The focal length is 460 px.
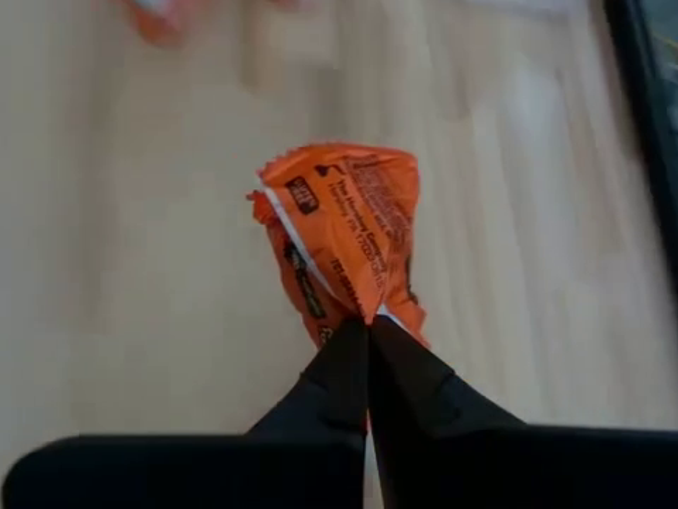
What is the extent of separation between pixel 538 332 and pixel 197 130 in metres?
0.244

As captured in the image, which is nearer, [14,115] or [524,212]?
[14,115]

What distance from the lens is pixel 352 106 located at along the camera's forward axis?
294 mm

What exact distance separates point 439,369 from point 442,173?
245 mm

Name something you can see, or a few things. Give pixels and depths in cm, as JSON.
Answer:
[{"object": "orange wrapped candy", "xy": [346, 232], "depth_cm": 10.5}]

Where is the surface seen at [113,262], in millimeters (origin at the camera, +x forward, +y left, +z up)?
(221, 112, -4)

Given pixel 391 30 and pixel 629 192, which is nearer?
pixel 391 30

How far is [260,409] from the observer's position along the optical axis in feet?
0.754

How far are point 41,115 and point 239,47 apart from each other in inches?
4.65

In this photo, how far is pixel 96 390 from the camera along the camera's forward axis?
0.205 meters

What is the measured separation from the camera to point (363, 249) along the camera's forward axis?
106 millimetres

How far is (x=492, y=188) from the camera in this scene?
318 millimetres

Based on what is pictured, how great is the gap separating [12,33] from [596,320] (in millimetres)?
393

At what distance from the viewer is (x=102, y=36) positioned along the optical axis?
0.247 metres

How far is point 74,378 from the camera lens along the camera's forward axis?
0.667 feet

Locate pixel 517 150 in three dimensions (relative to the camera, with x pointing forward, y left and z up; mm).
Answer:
(334, -126, 73)

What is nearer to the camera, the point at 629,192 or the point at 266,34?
the point at 266,34

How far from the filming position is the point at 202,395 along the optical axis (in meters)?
0.221
